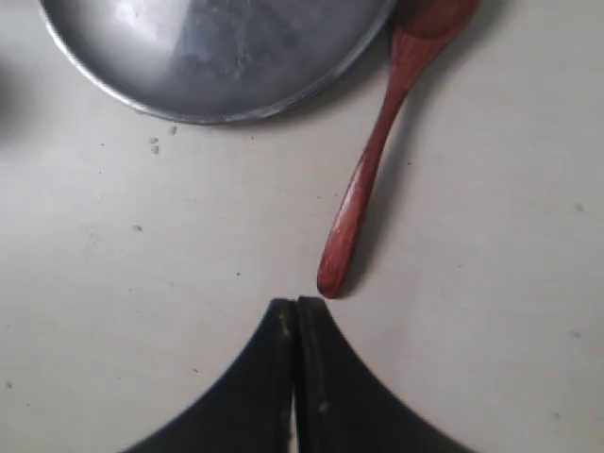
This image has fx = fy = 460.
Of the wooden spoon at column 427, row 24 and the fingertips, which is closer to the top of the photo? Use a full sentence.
The wooden spoon at column 427, row 24 is nearer the top of the photo than the fingertips.
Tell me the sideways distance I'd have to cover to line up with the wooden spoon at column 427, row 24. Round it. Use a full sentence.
The left/right displacement of the wooden spoon at column 427, row 24 relative to the tool tip is 6 cm to the right.
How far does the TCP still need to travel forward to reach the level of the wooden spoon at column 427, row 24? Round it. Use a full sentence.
Counting only the direction the gripper points, the wooden spoon at column 427, row 24 is ahead of the jaw tips by 12 cm.
